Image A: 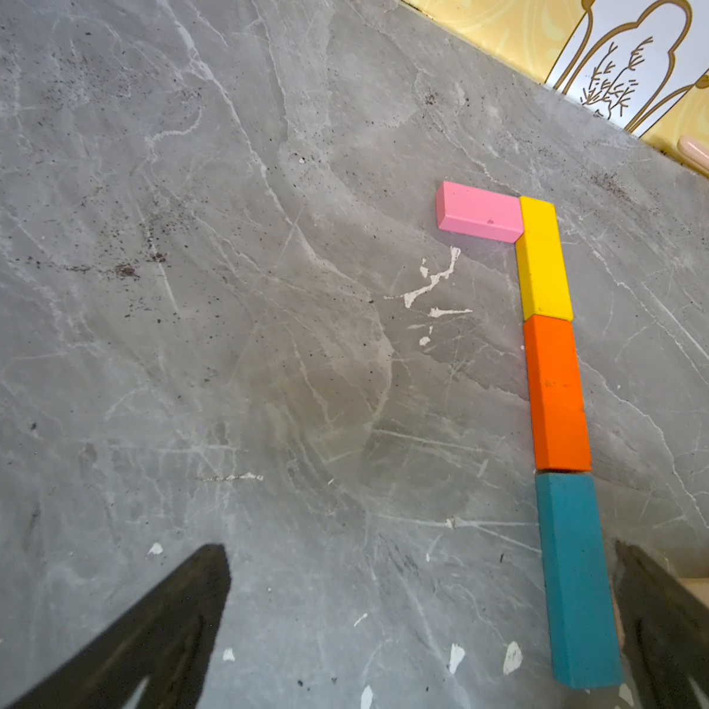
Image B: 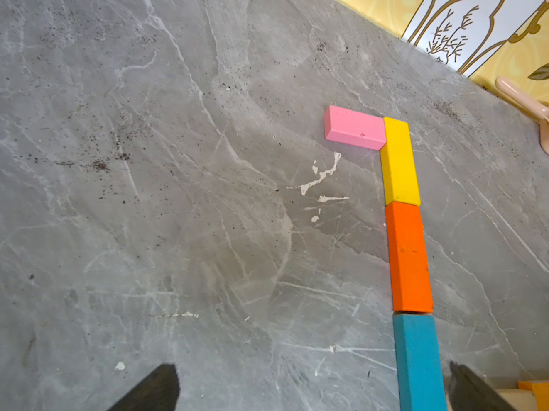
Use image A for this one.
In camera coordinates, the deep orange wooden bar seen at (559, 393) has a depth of 9.4 inches.
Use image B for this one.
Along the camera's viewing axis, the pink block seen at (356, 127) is 10.5 inches out.
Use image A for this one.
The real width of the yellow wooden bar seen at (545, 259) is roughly 1.3 inches.
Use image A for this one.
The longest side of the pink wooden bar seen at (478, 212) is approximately 2.5 inches.
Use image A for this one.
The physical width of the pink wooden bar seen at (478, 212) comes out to 1.3 inches.
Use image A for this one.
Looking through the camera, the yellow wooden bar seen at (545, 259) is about 10.9 inches away.
